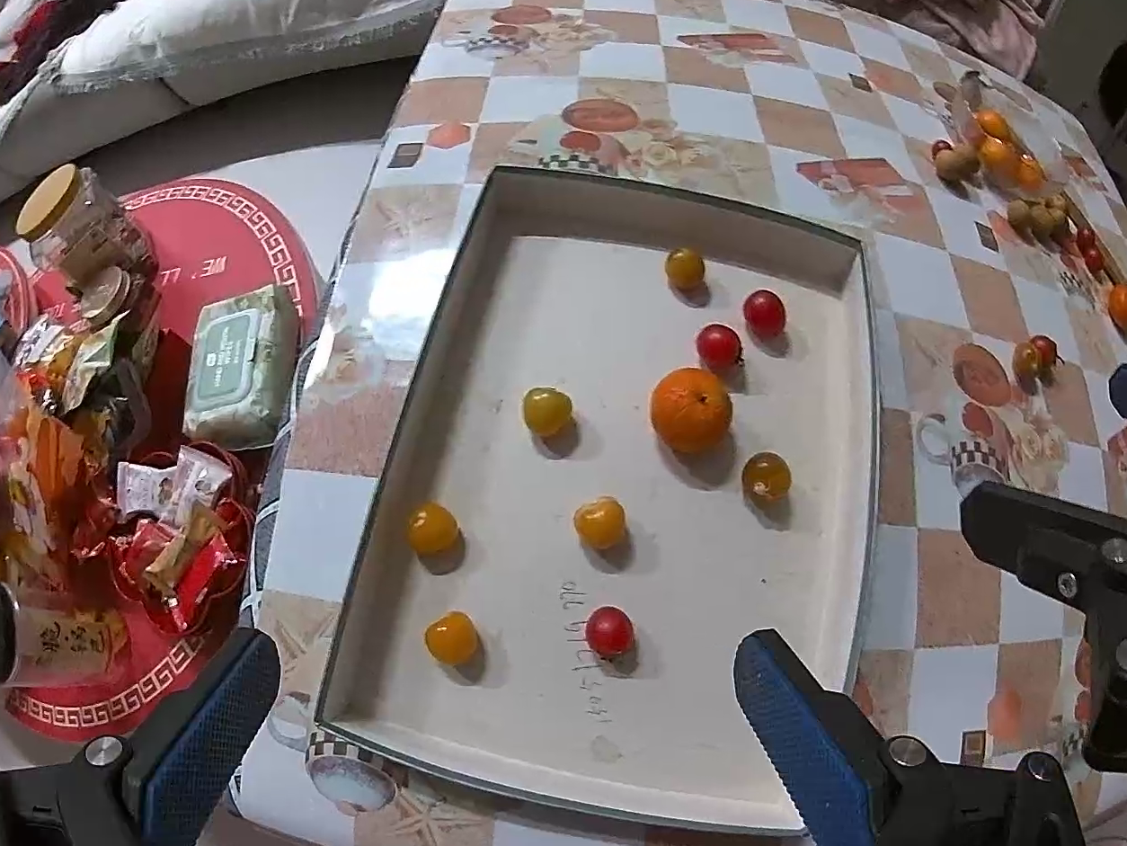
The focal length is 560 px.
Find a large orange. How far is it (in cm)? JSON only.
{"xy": [687, 400], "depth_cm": 22.1}
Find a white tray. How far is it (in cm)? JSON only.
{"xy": [557, 295], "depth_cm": 27.9}
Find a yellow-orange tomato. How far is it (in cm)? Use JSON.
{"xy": [433, 530], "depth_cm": 23.4}
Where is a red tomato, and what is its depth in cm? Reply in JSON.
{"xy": [762, 311], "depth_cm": 24.4}
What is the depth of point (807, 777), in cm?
7.3
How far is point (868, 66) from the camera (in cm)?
32.3
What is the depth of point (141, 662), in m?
0.450
